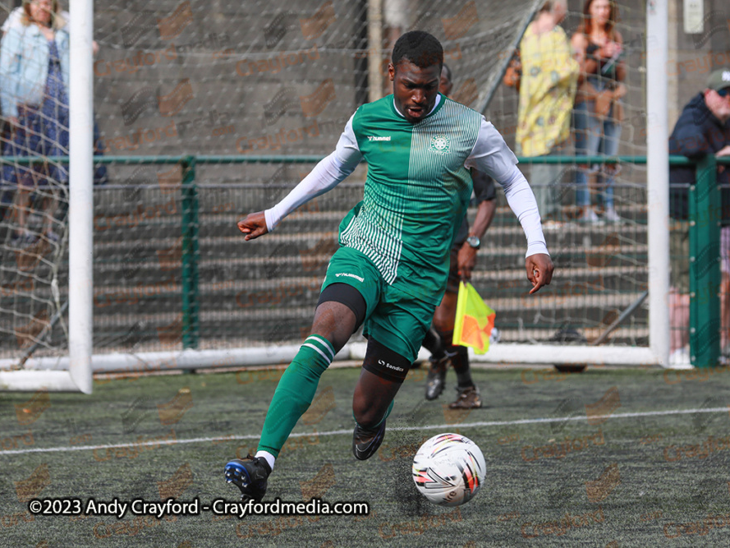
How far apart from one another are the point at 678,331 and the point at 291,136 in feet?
25.9

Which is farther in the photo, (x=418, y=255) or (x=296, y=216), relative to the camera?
(x=296, y=216)

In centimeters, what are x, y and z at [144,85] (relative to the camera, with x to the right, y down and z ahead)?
(-254, -218, 2637)

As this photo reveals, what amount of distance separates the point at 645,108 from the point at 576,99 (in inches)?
91.4

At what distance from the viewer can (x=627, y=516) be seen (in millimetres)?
8697

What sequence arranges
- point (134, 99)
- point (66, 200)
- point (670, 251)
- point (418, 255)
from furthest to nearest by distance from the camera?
1. point (134, 99)
2. point (670, 251)
3. point (66, 200)
4. point (418, 255)

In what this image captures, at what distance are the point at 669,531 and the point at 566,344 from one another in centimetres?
1189

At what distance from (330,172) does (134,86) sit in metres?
17.1

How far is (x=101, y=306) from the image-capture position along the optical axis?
1954 cm

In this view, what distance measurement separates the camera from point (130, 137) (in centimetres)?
2618

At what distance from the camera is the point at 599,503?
9182 mm

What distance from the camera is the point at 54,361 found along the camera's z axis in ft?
57.5

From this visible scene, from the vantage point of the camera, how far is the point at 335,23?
89.1ft

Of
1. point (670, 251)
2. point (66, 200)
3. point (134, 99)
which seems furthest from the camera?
point (134, 99)

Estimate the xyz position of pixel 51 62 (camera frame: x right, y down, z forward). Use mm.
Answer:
(-2277, -1538, 16605)

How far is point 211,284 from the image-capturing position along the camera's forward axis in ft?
66.5

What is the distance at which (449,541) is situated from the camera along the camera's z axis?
7934mm

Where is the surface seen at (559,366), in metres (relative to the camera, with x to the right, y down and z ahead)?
(1.66, 0.79, 19.57)

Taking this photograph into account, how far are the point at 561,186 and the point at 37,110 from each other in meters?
5.32

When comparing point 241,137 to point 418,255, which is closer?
point 418,255

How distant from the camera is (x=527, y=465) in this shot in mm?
10892

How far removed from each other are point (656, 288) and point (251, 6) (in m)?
10.7
